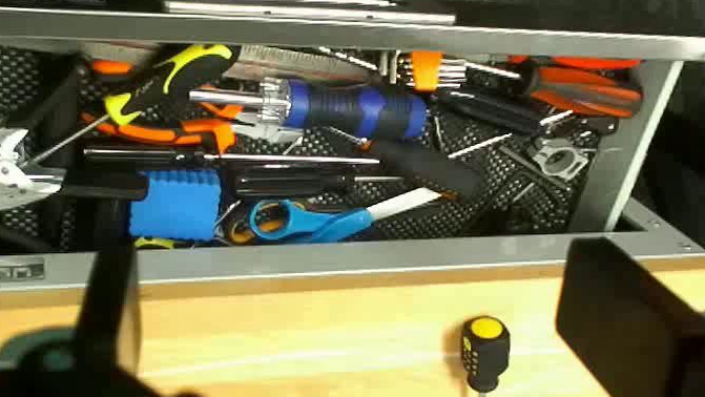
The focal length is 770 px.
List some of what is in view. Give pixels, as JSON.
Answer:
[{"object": "shallow top drawer", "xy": [76, 21]}]

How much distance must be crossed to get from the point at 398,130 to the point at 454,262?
123mm

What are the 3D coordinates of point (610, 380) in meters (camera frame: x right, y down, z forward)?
(0.048, 0.035, 0.151)

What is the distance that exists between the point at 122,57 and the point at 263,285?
7.67 inches

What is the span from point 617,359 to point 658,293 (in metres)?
0.014

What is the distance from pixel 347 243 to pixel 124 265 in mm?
487

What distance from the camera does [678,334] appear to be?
136 millimetres

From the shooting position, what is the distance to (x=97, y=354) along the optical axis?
0.109 m

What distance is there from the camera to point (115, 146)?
0.548 meters

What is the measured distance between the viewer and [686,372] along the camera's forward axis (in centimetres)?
12.2

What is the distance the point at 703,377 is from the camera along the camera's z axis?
0.111 meters

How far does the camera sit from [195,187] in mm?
558

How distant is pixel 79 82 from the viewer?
521 mm

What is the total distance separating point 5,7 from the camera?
0.442 meters

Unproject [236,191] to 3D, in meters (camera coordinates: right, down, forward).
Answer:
(-0.088, -0.005, 0.582)
